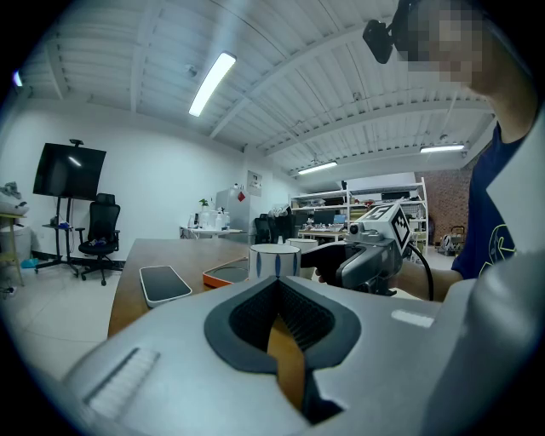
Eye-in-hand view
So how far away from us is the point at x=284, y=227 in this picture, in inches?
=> Approximately 86.6 in.
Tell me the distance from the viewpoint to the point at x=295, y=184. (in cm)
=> Roughly 458.0 cm from the viewpoint.
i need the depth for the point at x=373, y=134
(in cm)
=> Depth: 220.0 cm.
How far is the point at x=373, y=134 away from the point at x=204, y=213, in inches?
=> That's roughly 148.7 in.
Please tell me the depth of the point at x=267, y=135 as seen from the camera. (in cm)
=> 281.6 cm.
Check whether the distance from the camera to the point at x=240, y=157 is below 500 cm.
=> yes
